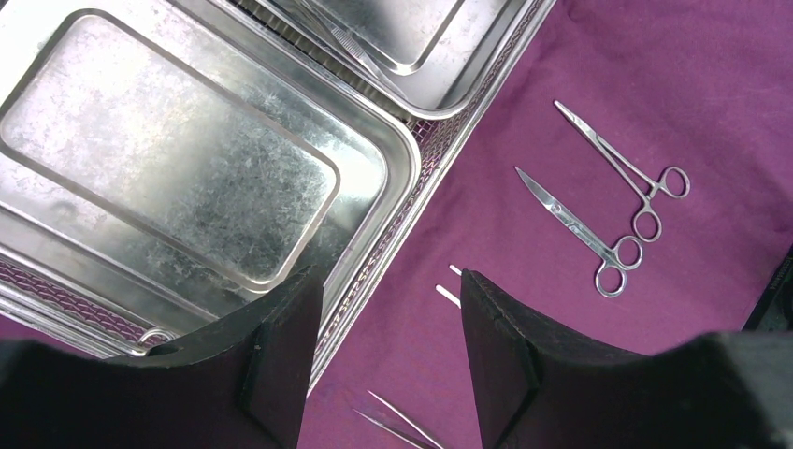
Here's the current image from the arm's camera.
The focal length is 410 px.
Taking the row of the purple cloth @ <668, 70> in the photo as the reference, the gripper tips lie below it.
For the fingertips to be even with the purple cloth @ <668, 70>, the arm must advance 223 millimeters.
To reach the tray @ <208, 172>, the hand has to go left.
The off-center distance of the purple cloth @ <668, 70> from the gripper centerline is 223 millimeters right.
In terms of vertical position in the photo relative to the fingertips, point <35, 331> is further down.
